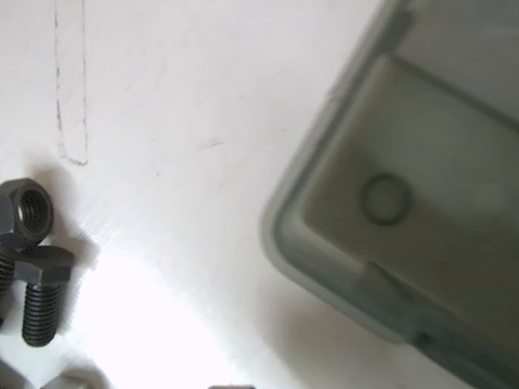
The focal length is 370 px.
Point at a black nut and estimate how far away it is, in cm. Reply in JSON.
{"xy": [20, 216], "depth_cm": 12.6}
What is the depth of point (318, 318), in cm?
12.6
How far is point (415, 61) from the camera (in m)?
0.118
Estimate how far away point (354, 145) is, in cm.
12.0
